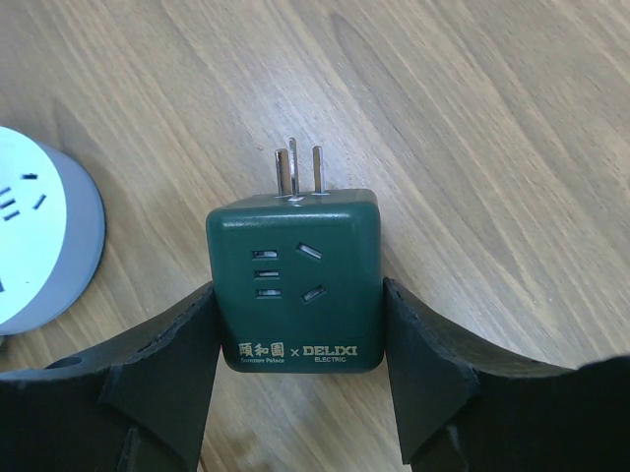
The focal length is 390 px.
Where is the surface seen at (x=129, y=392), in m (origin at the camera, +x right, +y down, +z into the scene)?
(-0.036, 0.030, 0.074)

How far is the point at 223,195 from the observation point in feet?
0.64

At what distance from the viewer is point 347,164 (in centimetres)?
18.8

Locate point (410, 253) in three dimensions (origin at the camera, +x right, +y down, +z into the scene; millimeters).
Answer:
(44, 7, 181)

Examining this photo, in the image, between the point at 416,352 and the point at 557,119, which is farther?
the point at 557,119

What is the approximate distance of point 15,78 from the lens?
215 millimetres

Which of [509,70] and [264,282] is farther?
[509,70]

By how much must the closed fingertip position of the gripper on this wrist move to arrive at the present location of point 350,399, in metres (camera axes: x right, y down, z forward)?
(0.021, 0.056, 0.031)

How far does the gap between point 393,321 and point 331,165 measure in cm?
9.2

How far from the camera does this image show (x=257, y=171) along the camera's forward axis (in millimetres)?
193

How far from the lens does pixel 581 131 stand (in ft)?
0.57

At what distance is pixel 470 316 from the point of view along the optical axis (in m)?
0.18

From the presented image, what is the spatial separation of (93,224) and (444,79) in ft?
0.60

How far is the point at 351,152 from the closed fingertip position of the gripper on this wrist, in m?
0.07

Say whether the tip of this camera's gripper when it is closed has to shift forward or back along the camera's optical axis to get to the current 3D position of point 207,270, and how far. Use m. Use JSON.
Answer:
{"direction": "forward", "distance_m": 0.044}

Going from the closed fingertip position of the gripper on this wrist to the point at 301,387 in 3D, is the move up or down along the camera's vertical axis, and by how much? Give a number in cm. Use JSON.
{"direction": "down", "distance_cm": 5.1}

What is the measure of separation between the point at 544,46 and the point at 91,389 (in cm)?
21.7

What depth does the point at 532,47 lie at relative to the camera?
180mm

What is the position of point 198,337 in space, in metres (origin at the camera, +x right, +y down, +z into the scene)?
(-0.035, 0.030, 0.116)

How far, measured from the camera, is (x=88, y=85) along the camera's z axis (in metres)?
0.21

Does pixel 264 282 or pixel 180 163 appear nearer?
pixel 264 282

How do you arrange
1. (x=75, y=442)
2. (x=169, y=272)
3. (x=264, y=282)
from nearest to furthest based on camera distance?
(x=75, y=442), (x=264, y=282), (x=169, y=272)

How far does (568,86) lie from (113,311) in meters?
0.25

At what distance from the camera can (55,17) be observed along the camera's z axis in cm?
21.4

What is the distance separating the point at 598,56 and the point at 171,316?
0.21 metres

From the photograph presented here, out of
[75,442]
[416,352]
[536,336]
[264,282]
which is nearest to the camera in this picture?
[75,442]

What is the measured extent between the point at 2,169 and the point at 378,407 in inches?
8.15
